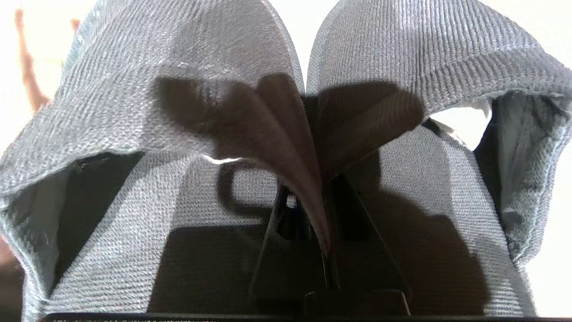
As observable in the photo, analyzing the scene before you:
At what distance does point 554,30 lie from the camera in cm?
34.4

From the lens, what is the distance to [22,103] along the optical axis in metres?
0.452

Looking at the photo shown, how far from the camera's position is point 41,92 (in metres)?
0.443

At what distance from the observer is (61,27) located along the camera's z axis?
404mm

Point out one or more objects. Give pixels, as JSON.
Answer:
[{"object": "slippers", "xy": [286, 112]}]

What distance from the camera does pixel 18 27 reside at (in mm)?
410
